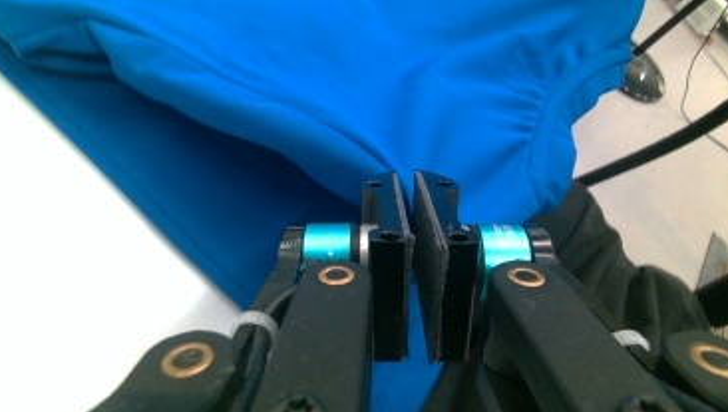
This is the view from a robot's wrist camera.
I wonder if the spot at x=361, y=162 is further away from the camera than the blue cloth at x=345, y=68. no
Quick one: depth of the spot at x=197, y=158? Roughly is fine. 14 cm
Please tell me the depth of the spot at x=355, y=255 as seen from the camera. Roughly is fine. 9 cm
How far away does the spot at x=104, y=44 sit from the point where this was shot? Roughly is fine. 12 cm
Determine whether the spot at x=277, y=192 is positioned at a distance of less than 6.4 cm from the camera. no
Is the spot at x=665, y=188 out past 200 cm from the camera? no
